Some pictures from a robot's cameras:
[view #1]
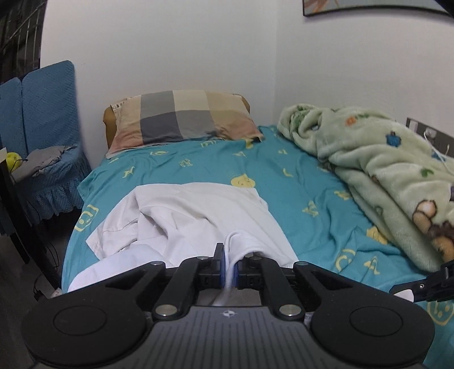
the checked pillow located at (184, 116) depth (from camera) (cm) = 93.6
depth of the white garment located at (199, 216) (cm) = 31.6
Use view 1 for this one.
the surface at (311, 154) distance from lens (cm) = 79.6
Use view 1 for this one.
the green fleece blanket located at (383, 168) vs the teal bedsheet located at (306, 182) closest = green fleece blanket
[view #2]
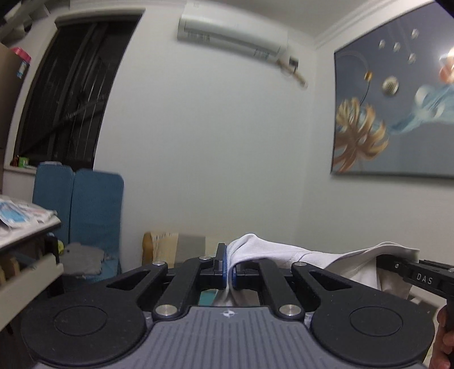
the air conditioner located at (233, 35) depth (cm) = 122.3
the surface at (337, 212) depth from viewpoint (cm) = 126.1
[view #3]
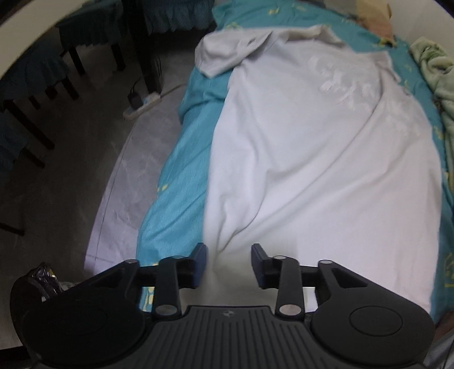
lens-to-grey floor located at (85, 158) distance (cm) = 76.2
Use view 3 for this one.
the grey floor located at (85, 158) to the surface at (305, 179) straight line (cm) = 89.8
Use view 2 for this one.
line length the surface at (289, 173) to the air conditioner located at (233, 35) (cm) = 115.8
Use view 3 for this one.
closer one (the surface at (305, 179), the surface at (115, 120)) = surface at (305, 179)
